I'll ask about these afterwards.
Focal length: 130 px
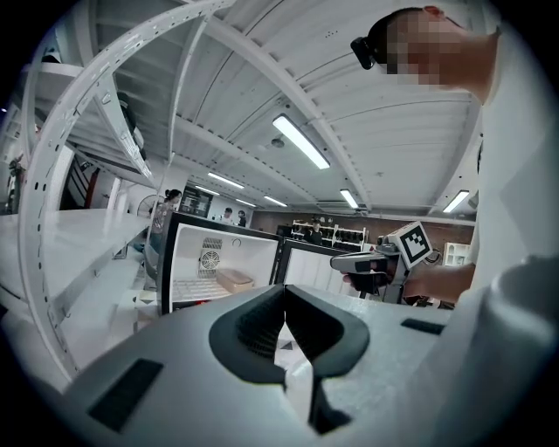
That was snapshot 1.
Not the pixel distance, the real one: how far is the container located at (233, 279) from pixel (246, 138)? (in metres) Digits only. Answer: 2.68
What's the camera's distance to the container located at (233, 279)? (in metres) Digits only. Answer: 0.50
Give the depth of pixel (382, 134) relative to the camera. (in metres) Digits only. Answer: 1.40
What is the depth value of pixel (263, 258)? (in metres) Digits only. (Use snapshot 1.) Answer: 0.58
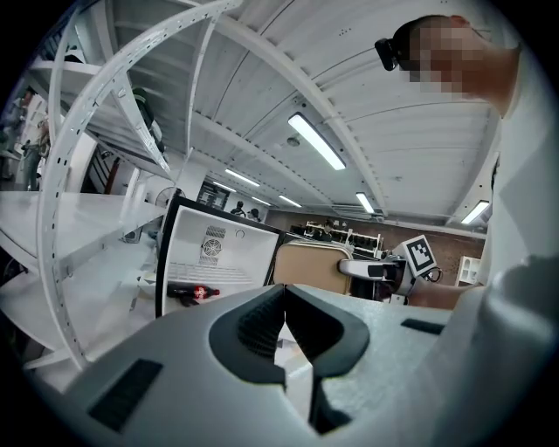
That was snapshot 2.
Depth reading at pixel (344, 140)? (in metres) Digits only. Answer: 1.61
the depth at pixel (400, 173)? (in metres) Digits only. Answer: 1.91
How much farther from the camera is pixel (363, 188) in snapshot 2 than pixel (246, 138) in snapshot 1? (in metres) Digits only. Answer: 0.67
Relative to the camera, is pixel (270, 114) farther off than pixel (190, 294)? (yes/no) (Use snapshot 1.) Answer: Yes.
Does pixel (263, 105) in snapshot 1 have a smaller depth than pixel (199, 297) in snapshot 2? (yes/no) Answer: No.
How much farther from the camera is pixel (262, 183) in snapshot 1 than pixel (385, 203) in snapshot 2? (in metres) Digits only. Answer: 1.11
